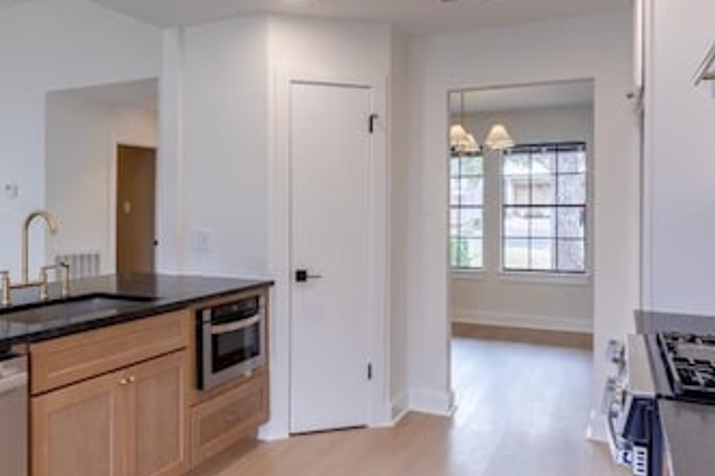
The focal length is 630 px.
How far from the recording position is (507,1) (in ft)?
11.8

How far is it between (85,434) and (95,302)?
802 millimetres

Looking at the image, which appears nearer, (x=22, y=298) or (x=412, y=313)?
(x=22, y=298)

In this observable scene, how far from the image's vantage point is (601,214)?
395cm

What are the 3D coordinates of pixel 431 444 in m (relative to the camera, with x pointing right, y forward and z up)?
(0.39, 3.77, -1.17)

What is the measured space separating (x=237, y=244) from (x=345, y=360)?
0.97 meters

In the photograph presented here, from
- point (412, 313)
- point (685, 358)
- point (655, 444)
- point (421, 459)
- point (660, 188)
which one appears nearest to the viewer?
point (655, 444)

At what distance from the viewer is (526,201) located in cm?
765

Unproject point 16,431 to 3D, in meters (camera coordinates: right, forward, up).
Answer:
(-1.11, 1.91, -0.63)

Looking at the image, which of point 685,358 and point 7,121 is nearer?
point 685,358

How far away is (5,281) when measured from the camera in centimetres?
251

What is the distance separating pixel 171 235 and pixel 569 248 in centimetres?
510

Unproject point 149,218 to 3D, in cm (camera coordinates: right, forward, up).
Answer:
(-228, 657, 21)

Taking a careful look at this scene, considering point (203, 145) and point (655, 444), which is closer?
point (655, 444)

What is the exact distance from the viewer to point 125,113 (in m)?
5.74

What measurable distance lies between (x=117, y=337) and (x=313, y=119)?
1856 millimetres

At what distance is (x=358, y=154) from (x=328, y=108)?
0.33m

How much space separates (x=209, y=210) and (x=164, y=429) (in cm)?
143

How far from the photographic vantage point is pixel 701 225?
2.65 m

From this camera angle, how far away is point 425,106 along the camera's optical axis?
171 inches

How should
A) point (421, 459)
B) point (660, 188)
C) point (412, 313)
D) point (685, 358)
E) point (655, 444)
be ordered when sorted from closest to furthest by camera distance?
1. point (655, 444)
2. point (685, 358)
3. point (660, 188)
4. point (421, 459)
5. point (412, 313)

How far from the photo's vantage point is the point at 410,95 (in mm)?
4337

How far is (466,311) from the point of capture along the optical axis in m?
7.82
